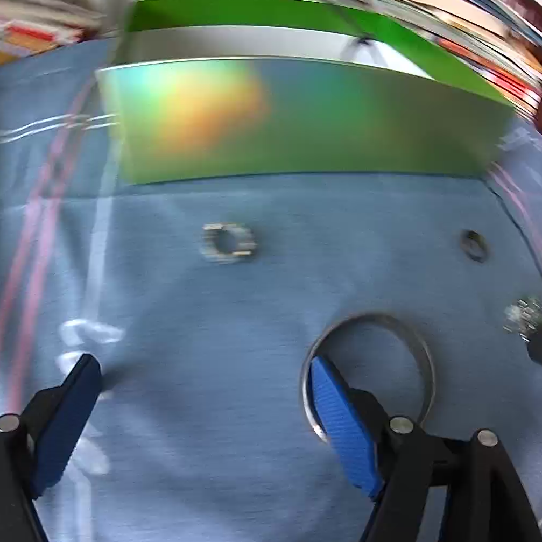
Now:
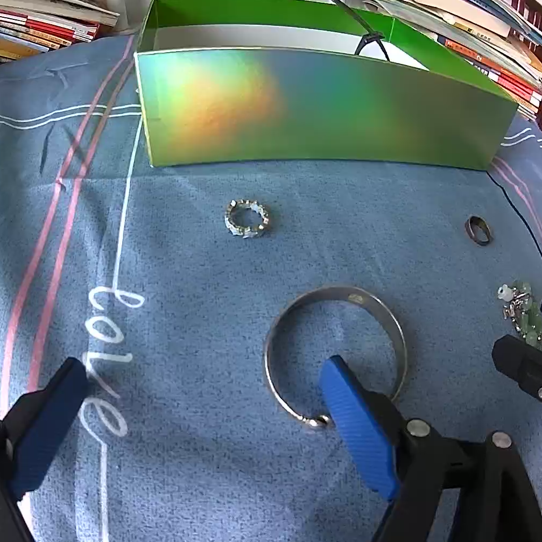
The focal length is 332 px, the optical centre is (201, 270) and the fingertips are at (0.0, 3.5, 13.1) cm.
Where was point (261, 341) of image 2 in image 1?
[243, 377]
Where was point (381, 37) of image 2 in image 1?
[374, 41]
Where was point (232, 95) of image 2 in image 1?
[215, 107]
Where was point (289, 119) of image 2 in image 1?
[275, 131]
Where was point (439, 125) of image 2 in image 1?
[433, 133]
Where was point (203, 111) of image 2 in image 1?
[184, 125]
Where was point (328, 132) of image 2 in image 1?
[317, 144]
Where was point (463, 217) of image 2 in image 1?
[458, 232]
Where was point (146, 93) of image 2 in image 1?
[123, 108]
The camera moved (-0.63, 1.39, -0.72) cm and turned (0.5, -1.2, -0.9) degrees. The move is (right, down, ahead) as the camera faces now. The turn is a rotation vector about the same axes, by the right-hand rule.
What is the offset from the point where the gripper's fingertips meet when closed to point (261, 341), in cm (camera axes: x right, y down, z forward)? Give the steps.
In image 1: (243, 377)
Lens distortion: small
With the camera's turn undone = (243, 377) rotated by (-0.5, 1.2, 0.9) degrees = (248, 381)
Parallax in y = 381 - 341 = 40 px
Pixels from centre = 381 - 270 = 111 px
Depth = (focal length * move down - pixels from centre * move ahead) / parallax = (332 * 1.39 - 111 * (-0.72)) / 40 = (461.48 - (-79.92)) / 40 = 541.4 / 40 = 13.5 cm
Right of the camera = (x - centre x) * depth / focal length = (261 - 201) * 13.5 / 332 = 2.4 cm
Down from the camera = (y - centre y) * depth / focal length = (341 - 270) * 13.5 / 332 = 2.9 cm
From the fingertips = (right, down, depth) - fingertips = (2.4, 2.9, 13.5) - (0.0, 3.5, 13.1) = (2.4, -0.6, 0.4) cm
Would the fingertips close on that exact spot? maybe
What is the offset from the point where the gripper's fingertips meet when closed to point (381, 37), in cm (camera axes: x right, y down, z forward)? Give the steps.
In image 1: (374, 41)
Lens distortion: too large to triangulate
Depth by eye: about 15.8 cm
Right of the camera: about 12.3 cm
Down from the camera: about -15.8 cm
From the fingertips = (right, down, depth) - fingertips = (12.3, -15.8, 15.8) - (0.0, 3.5, 13.1) = (12.3, -19.3, 2.7) cm
Would the fingertips close on that exact spot? no
